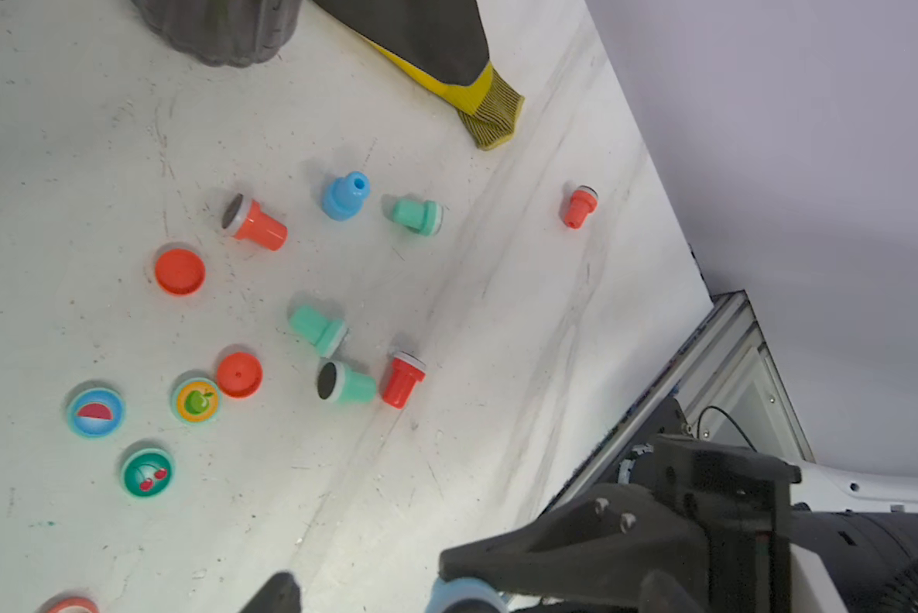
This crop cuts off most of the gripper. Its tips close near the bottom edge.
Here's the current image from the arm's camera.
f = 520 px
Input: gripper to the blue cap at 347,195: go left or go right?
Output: For the blue cap at 347,195, it's left.
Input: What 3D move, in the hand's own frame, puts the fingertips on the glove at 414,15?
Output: You'd move 0.051 metres left, 0.095 metres up and 0.417 metres forward.
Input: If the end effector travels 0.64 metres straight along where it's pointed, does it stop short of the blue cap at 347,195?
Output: No.
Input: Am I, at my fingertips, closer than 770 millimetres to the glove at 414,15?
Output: Yes.
